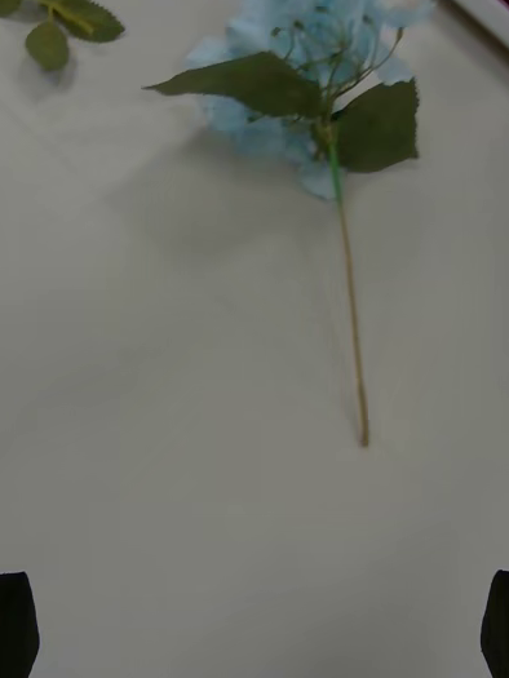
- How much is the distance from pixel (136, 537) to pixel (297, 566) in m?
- 0.089 metres.
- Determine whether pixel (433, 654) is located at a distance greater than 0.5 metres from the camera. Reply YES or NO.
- NO.
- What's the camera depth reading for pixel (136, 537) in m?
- 0.258 metres.
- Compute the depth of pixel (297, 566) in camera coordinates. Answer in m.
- 0.277 metres.
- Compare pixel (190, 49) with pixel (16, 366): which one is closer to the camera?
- Pixel (16, 366).
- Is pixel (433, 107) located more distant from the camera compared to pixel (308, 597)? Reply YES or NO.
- YES.
